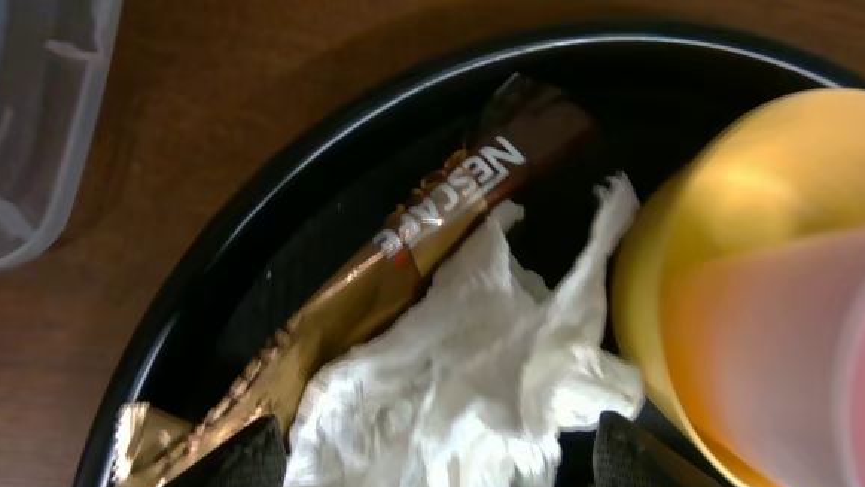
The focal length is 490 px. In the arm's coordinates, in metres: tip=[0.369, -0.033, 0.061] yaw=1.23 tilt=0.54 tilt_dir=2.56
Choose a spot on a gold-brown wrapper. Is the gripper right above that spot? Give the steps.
Gold-brown wrapper: pixel (539, 125)
Going straight down, the gripper lands at: (424, 405)
Offset right in the image ~ 0.035 m
Offset up in the image ~ 0.080 m
Image right, in the arm's axes = (cos(yaw), sin(yaw)) = (cos(1.23), sin(1.23)) = (0.334, 0.942)
Image up, in the arm's axes = (-sin(yaw), cos(yaw)) = (-0.942, 0.334)
Move = offset right * image right + offset up * image up = 0.035 * (0.334, 0.942) + 0.080 * (-0.942, 0.334) = (-0.064, 0.060) m
Target = tip + move = (0.369, -0.033) + (-0.064, 0.060) = (0.305, 0.027) m
Distance to move = sqrt((-0.064)**2 + 0.060**2) = 0.088 m
Lined up (within 0.02 m)? 0.088 >= 0.02, so no
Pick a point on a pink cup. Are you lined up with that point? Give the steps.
Pink cup: pixel (791, 317)
Going straight down, the gripper lands at: (424, 405)
Offset right in the image ~ 0.072 m
Offset up in the image ~ 0.024 m
Image right, in the arm's axes = (cos(yaw), sin(yaw)) = (cos(1.23), sin(1.23)) = (0.334, 0.942)
Image up, in the arm's axes = (-sin(yaw), cos(yaw)) = (-0.942, 0.334)
Move = offset right * image right + offset up * image up = 0.072 * (0.334, 0.942) + 0.024 * (-0.942, 0.334) = (0.001, 0.076) m
Target = tip + move = (0.369, -0.033) + (0.001, 0.076) = (0.370, 0.043) m
Distance to move = sqrt(0.001**2 + 0.076**2) = 0.076 m
Lined up (within 0.02 m)? 0.076 >= 0.02, so no
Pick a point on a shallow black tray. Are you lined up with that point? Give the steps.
Shallow black tray: pixel (666, 79)
Going straight down, the gripper lands at: (424, 405)
Offset right in the image ~ 0.091 m
Offset up in the image ~ 0.110 m
Image right, in the arm's axes = (cos(yaw), sin(yaw)) = (cos(1.23), sin(1.23)) = (0.334, 0.942)
Image up, in the arm's axes = (-sin(yaw), cos(yaw)) = (-0.942, 0.334)
Move = offset right * image right + offset up * image up = 0.091 * (0.334, 0.942) + 0.110 * (-0.942, 0.334) = (-0.073, 0.122) m
Target = tip + move = (0.369, -0.033) + (-0.073, 0.122) = (0.296, 0.089) m
Distance to move = sqrt((-0.073)**2 + 0.122**2) = 0.142 m
Lined up (within 0.02 m)? 0.142 >= 0.02, so no
